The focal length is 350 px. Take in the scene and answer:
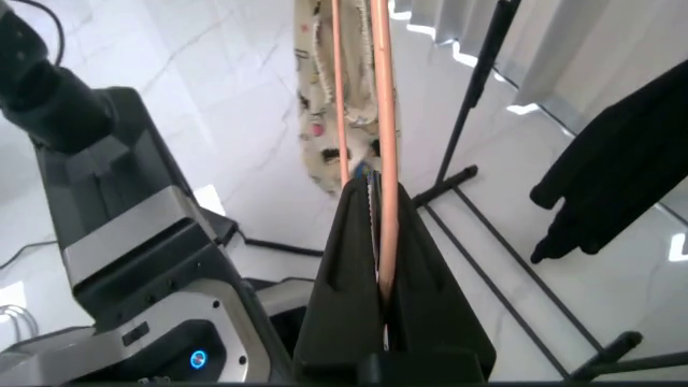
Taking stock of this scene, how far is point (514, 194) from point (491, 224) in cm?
17.0

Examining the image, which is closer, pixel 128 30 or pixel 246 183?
pixel 246 183

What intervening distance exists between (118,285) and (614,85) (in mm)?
1554

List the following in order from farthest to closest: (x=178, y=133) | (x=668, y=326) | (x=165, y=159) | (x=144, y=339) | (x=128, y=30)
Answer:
(x=128, y=30) > (x=178, y=133) > (x=668, y=326) > (x=165, y=159) > (x=144, y=339)

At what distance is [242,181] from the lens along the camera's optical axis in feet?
4.490

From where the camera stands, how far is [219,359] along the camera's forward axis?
32.1cm

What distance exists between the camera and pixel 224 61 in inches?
68.09

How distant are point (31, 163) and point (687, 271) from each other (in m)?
2.499

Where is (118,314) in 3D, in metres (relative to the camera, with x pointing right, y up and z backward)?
(-0.235, -0.126, -0.358)

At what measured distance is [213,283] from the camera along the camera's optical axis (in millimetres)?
360

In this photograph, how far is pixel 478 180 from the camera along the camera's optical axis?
1.371m

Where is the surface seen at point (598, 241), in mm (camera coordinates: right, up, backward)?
(571, -106, -767)

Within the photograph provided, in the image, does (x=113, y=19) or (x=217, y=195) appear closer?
(x=217, y=195)

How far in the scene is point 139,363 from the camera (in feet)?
1.034

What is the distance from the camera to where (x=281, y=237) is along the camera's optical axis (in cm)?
125.1

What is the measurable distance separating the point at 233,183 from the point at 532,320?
1.158 meters

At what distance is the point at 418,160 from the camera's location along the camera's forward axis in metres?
1.419

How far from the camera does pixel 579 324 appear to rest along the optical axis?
1084 millimetres

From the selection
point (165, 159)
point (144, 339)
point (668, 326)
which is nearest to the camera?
point (144, 339)

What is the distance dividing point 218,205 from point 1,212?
829 millimetres

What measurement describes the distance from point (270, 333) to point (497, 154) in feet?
4.343

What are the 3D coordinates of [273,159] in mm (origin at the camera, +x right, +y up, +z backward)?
(-285, 141, -1424)

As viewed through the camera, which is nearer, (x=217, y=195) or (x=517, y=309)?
(x=517, y=309)
